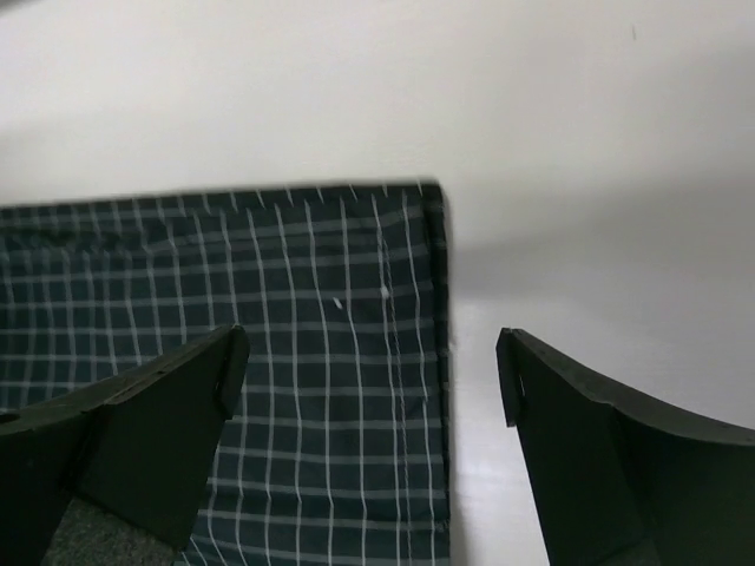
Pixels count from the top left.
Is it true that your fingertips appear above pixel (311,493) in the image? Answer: Yes.
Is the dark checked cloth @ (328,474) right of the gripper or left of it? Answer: It's left for the dark checked cloth @ (328,474).
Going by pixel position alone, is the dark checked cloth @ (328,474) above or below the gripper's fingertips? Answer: In the shot, the dark checked cloth @ (328,474) is below the gripper's fingertips.
